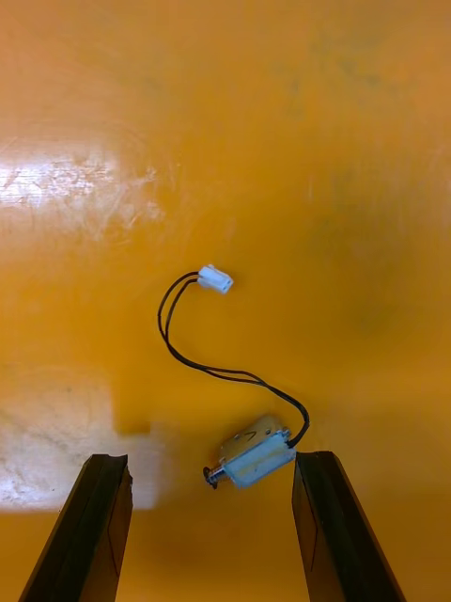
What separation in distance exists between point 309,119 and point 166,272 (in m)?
0.055

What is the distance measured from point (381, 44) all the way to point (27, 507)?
0.554 ft

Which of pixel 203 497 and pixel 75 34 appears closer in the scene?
pixel 75 34

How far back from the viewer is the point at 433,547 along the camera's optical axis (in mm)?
127

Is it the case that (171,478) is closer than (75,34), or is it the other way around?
(75,34)

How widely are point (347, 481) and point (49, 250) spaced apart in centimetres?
9.6

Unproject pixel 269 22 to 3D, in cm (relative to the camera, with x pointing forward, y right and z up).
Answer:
(9.0, 1.3, 6.6)

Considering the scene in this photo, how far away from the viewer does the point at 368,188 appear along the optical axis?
100 millimetres

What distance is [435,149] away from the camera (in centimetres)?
9.8

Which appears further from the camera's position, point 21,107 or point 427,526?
point 427,526

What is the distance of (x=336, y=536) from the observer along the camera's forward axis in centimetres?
7.4

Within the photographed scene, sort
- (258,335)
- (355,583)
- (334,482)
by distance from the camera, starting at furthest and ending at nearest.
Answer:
(258,335), (334,482), (355,583)

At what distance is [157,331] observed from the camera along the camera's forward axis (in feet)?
0.348

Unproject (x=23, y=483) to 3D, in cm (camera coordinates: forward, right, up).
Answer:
(11.6, -6.1, -6.1)

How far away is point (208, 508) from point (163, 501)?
1.5 centimetres

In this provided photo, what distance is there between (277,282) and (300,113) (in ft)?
0.147

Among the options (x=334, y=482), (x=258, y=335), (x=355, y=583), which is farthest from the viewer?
(x=258, y=335)

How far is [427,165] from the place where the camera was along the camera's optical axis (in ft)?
0.324

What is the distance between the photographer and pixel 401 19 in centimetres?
9.1

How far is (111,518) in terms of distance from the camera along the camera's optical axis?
0.267ft

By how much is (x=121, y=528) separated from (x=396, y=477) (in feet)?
0.288

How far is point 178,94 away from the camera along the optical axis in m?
0.093

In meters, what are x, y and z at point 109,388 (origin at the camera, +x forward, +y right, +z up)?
(0.109, -0.032, -0.028)
